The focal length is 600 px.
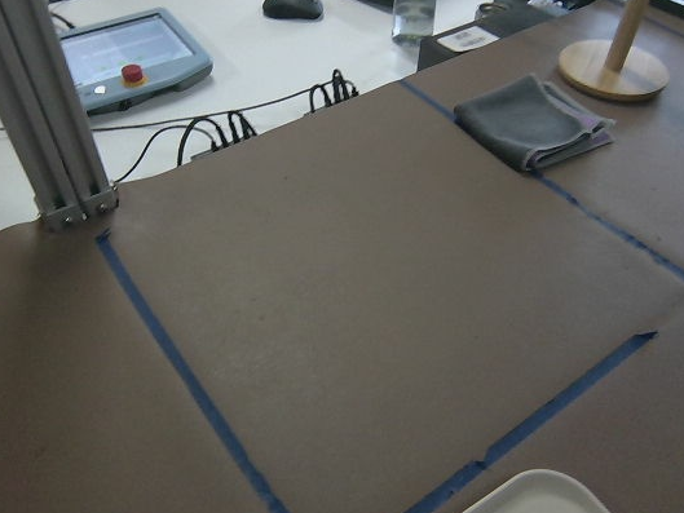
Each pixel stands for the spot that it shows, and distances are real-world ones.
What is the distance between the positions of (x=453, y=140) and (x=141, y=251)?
0.341m

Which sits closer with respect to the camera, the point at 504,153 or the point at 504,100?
the point at 504,153

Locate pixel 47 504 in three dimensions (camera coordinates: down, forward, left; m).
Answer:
(0.157, 0.376, 0.187)

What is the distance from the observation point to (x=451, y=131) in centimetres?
65.6

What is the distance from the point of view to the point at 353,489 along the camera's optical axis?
0.390m

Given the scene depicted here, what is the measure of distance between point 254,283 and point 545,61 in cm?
48.8

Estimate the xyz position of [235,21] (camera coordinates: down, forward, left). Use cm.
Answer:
(-40.1, 101.1, 18.0)

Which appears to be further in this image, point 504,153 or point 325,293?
point 504,153

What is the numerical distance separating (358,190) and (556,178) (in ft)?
0.651

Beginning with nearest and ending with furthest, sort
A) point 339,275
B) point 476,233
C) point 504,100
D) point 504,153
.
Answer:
point 339,275 → point 476,233 → point 504,153 → point 504,100

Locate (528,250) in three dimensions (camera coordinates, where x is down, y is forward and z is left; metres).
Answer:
(-0.006, 0.539, -0.164)

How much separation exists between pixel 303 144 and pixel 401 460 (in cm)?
35.4

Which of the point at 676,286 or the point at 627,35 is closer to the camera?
the point at 676,286

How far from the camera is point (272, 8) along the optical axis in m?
1.023

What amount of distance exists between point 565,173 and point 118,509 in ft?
1.637

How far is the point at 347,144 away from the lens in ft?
2.090

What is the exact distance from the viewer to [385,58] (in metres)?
0.940

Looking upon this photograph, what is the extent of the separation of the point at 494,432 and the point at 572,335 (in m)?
0.112

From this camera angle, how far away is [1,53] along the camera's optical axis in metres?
0.409

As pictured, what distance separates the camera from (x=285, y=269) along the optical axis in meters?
0.515

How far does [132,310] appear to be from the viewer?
1.574 ft

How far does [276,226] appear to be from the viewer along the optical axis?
55.0 centimetres

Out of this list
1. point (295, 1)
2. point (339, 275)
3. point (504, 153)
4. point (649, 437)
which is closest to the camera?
point (649, 437)
